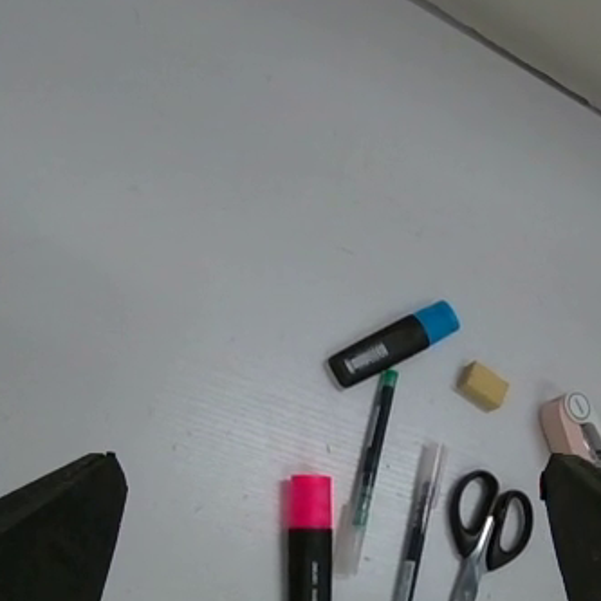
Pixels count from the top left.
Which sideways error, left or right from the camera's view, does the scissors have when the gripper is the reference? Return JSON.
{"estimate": "right"}
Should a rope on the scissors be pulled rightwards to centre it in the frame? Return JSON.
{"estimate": "no"}
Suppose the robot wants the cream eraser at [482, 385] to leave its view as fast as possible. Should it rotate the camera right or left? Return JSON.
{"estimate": "left"}
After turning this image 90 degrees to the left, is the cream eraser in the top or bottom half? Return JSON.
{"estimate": "top"}
